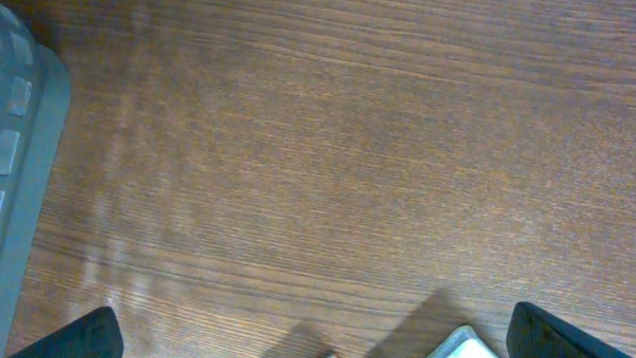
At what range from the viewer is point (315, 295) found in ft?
0.828

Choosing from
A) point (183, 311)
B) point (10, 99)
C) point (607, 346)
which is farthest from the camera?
point (183, 311)

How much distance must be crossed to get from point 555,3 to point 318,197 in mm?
189

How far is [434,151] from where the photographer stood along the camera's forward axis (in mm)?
247

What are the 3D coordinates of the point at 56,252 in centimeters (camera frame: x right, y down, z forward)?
(-18.7, 5.3, 27.9)

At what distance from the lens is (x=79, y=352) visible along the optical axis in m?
0.078

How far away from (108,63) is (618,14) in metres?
0.332

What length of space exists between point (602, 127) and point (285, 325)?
23.0 cm

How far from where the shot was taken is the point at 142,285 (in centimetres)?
26.9

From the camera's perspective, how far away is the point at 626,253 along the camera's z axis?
22.8cm

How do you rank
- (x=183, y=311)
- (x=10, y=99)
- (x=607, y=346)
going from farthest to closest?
(x=183, y=311) → (x=10, y=99) → (x=607, y=346)

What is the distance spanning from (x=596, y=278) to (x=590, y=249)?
0.057 feet

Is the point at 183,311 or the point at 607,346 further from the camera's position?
the point at 183,311

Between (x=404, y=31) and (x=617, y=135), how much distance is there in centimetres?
14.2

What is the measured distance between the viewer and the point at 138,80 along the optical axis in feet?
0.909

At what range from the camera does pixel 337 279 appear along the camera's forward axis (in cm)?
25.1

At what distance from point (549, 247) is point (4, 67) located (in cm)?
32.8

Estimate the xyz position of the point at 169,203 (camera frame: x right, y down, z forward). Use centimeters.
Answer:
(-10.2, 1.7, 26.9)

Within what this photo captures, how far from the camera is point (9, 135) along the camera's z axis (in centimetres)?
22.8

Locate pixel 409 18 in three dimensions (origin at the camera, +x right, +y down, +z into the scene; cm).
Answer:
(5.8, -10.2, 25.4)

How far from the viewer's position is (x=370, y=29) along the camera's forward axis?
0.257 m

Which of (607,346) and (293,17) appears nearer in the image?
(607,346)
